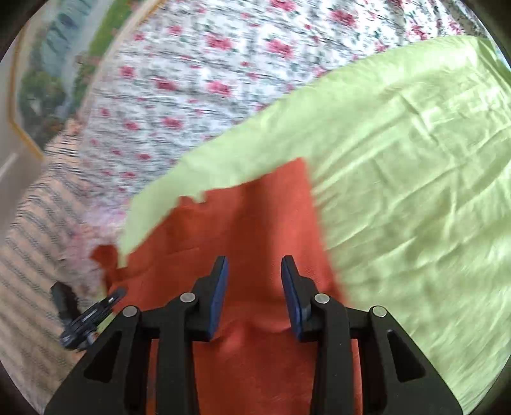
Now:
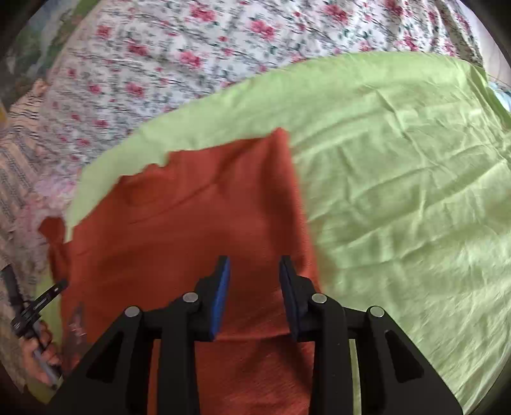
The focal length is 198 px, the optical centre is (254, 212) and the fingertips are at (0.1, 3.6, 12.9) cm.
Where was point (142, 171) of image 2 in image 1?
[192, 198]
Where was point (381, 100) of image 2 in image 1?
[405, 103]
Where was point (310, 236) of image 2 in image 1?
[354, 250]
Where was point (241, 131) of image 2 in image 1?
[282, 154]
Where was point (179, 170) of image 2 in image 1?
[230, 196]
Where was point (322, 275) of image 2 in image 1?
[363, 286]
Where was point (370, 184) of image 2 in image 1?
[405, 194]
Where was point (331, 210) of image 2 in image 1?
[371, 222]
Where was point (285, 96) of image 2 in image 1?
[317, 113]
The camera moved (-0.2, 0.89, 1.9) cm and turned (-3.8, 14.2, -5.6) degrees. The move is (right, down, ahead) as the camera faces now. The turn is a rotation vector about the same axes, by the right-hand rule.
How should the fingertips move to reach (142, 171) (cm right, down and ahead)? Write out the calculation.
Same point in image 1: (192, 198)
Lens distortion: too large to triangulate
Depth ≈ 29.0 cm
Right of the camera ≈ -18.9 cm
Down from the camera ≈ -6.9 cm
Offset = (right, down, depth) - fingertips = (-18.9, -6.9, 29.0) - (0.1, 3.6, 12.9) = (-19.0, -10.5, 16.1) cm
Between the fingers? no
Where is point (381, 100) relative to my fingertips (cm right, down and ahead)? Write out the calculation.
Same point in image 1: (405, 103)
Lens distortion: too large to triangulate
Depth ≈ 19.0 cm
Right of the camera ≈ 16.7 cm
Down from the camera ≈ -14.7 cm
Offset = (right, down, depth) - fingertips = (16.7, -14.7, 19.0) - (0.1, 3.6, 12.9) = (16.6, -18.3, 6.1) cm
Between the fingers? no
